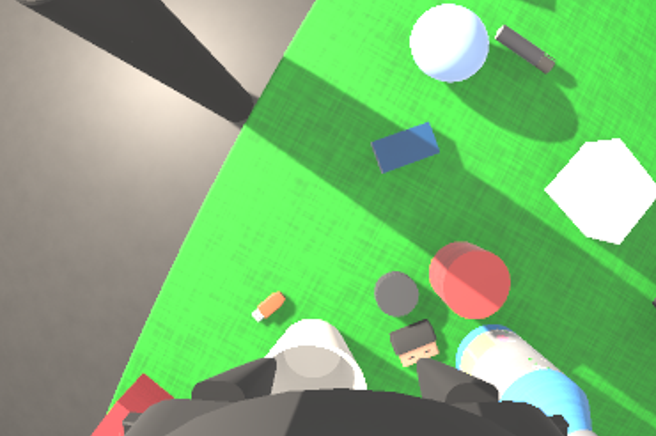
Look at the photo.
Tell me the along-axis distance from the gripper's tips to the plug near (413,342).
~23.0 cm
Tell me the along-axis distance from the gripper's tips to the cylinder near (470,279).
~19.0 cm
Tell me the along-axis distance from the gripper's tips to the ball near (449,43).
~18.8 cm
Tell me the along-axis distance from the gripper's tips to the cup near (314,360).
~23.1 cm
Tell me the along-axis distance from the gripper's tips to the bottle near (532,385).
~11.8 cm
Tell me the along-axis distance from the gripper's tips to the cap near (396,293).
~22.2 cm
